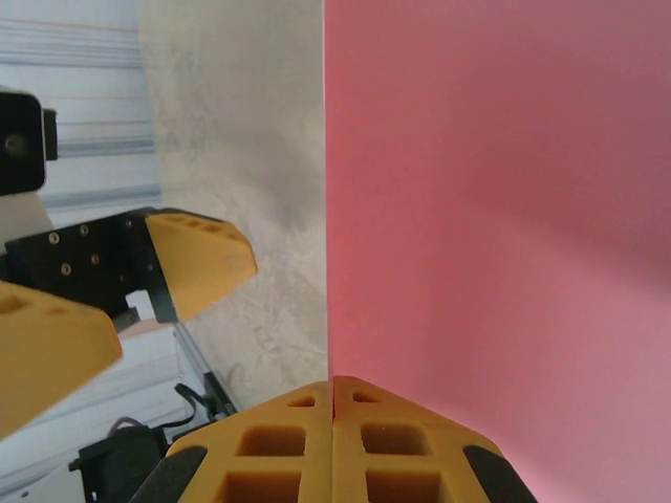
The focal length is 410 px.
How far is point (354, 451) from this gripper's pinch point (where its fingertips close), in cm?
3.2

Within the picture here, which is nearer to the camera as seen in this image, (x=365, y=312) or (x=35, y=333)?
(x=35, y=333)

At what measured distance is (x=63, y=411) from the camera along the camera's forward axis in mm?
664

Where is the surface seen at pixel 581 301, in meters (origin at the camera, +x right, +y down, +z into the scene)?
(0.066, 0.014, 0.109)

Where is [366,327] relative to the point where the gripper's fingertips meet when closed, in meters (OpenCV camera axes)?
(0.015, 0.003, 0.103)

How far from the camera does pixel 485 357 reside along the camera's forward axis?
14.0cm

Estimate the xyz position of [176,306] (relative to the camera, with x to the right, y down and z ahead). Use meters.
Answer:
(-0.084, 0.031, 0.221)

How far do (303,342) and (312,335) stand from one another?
17 millimetres

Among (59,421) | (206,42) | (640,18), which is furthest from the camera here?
(59,421)

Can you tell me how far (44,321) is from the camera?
110 millimetres

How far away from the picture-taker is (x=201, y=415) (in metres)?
0.49

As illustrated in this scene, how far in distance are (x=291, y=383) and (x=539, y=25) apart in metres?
0.27

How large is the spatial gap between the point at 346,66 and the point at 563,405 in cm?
14.9

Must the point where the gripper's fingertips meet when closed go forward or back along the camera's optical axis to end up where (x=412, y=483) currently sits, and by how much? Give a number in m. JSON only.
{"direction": "back", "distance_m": 0.034}

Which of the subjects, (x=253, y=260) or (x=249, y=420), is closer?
(x=249, y=420)

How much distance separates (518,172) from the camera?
0.385 feet

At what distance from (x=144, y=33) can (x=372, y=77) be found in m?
0.45

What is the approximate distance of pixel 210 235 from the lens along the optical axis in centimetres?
20.1

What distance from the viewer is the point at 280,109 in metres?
0.24

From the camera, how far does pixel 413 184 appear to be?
6.12 inches

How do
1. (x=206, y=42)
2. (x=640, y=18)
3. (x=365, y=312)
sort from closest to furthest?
(x=640, y=18) → (x=365, y=312) → (x=206, y=42)

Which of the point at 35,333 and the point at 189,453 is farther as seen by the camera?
the point at 35,333

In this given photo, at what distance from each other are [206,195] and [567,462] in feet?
1.18

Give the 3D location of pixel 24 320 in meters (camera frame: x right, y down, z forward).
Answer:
(-0.082, 0.019, 0.109)

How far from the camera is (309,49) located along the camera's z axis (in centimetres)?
20.1

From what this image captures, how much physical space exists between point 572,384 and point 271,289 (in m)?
0.22

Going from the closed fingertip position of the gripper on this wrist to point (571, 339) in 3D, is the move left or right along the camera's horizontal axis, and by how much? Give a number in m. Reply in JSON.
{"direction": "right", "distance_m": 0.065}
